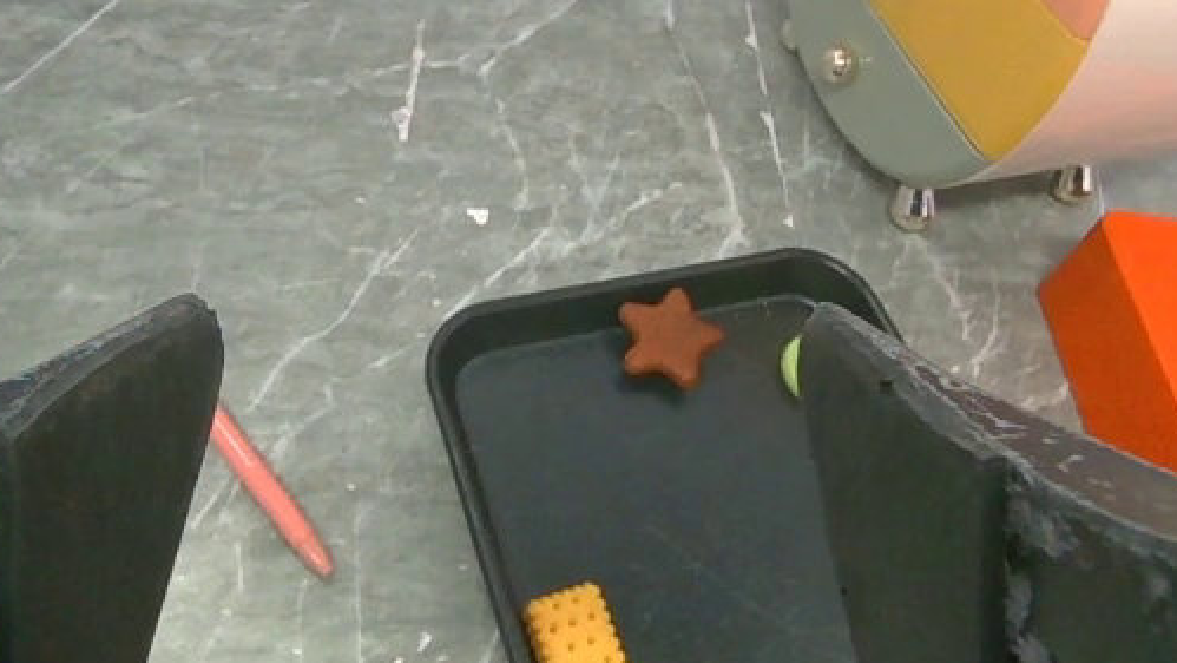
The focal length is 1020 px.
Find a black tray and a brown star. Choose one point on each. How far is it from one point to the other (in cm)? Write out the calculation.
Black tray: at (635, 482), depth ≈ 46.5 cm
Brown star: at (671, 336), depth ≈ 49.8 cm
Gap in the image plane ≈ 6.5 cm
Depth gap = 49.8 − 46.5 = 3.3 cm
Total distance = √(gap in the image plane² + depth gap²) = √(6.5² + 3.3²) = 7.3 cm
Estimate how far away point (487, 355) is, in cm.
49.2
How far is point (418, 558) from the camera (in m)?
0.425
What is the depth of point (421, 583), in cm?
41.9
